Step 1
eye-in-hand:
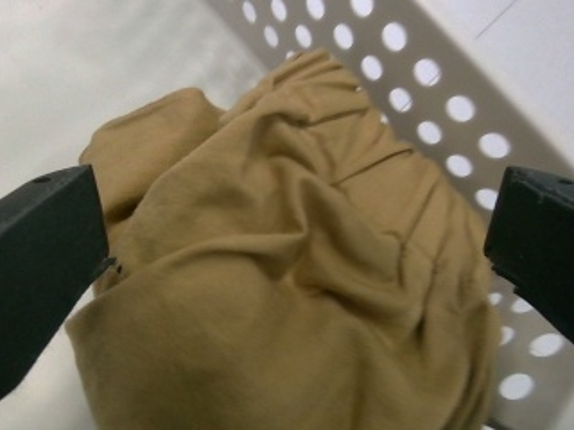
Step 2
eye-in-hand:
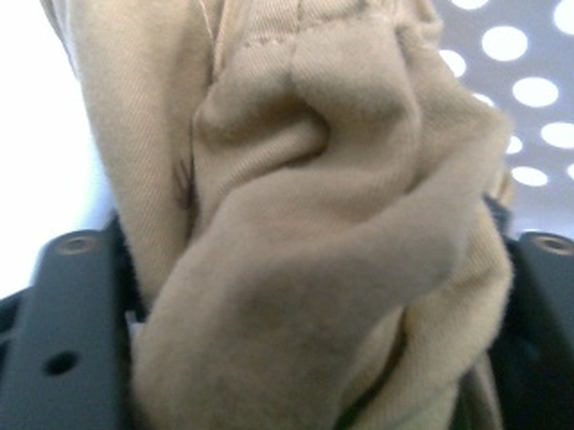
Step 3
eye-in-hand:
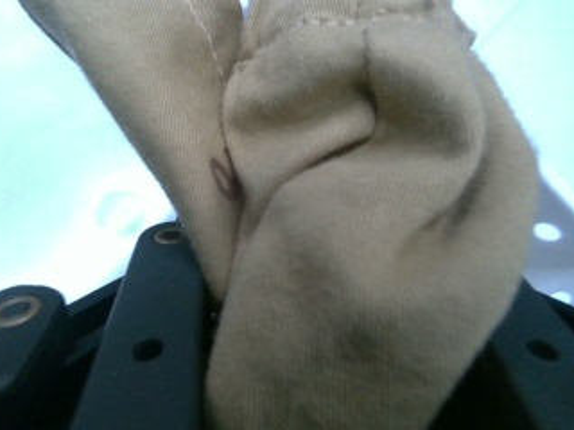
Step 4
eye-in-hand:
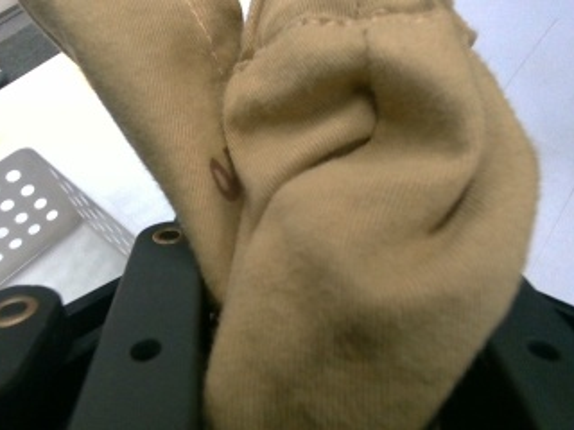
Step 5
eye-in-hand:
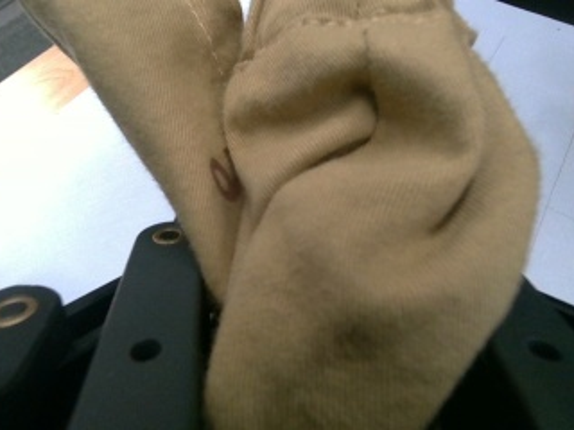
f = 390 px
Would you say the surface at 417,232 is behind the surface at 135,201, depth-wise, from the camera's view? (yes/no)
no
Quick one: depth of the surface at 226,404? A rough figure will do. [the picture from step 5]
Roughly 6 cm.
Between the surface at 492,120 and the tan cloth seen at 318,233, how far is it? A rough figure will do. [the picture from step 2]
Straight line: 4 cm.
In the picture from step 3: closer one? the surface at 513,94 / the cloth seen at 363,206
That would be the cloth seen at 363,206.
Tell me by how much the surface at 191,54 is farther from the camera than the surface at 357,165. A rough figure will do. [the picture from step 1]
Estimated 7 cm.
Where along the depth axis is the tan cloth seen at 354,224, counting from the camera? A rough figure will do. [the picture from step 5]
I'd estimate 6 cm.
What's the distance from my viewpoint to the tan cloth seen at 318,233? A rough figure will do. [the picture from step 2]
Its depth is about 6 cm.
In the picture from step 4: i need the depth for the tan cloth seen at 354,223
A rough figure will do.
6 cm.
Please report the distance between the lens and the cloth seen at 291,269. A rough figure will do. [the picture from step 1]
Somewhere near 10 cm.
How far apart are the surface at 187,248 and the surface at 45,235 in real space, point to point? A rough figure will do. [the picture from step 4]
~24 cm
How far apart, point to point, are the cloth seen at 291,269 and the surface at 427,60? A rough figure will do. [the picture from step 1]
7 cm
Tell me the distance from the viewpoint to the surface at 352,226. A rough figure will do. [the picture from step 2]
Close to 6 cm.
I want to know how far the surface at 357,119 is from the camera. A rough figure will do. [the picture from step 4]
It's about 6 cm away.
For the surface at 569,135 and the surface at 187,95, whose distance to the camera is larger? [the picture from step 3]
Looks like the surface at 569,135.
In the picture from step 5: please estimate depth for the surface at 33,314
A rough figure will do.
The camera is 6 cm from the surface at 33,314.
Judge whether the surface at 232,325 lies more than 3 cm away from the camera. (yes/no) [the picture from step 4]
yes
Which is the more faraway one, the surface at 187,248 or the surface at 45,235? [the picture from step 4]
Looks like the surface at 45,235.
